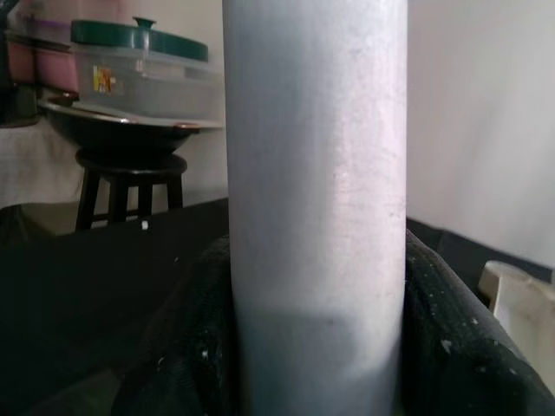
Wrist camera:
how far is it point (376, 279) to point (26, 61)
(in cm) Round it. 109
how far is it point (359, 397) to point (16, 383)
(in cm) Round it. 29
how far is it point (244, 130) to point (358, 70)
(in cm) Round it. 2
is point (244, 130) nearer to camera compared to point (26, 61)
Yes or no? yes
